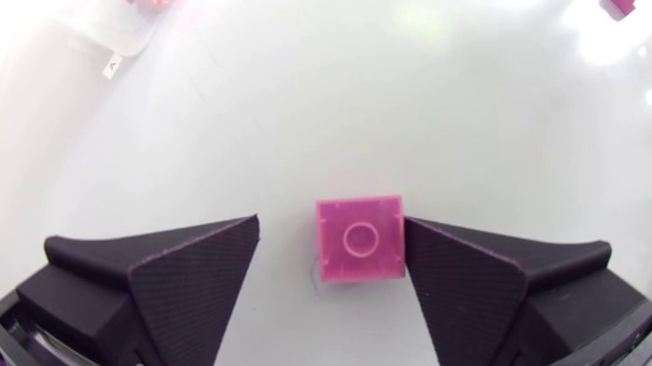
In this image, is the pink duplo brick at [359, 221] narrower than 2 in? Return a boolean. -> true
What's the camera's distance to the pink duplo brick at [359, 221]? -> 3.9 in
